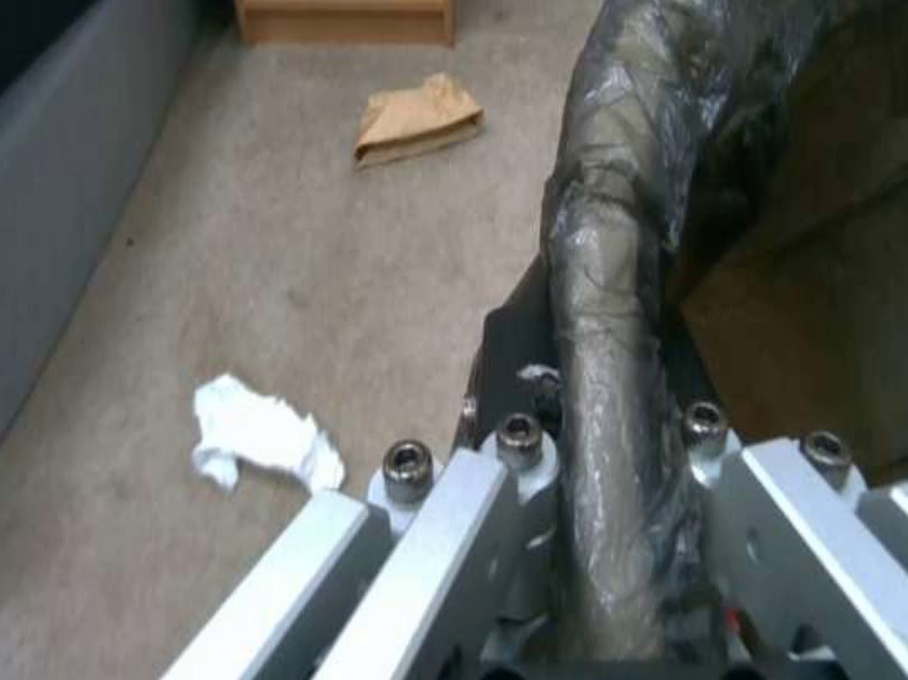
[request] In the real world, how long is the brown paper? Roughly is fine.
[reply] 177 mm
